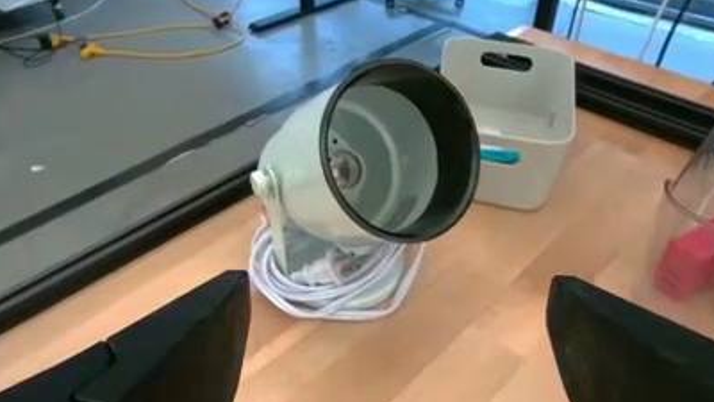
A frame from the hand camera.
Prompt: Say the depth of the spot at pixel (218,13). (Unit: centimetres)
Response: approximately 315.2 cm

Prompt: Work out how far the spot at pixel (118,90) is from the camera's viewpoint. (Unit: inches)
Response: approximately 97.5 in

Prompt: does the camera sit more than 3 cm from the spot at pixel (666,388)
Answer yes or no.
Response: yes

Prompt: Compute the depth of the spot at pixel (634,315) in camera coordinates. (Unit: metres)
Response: approximately 0.087 m

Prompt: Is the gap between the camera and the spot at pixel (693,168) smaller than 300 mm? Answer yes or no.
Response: no

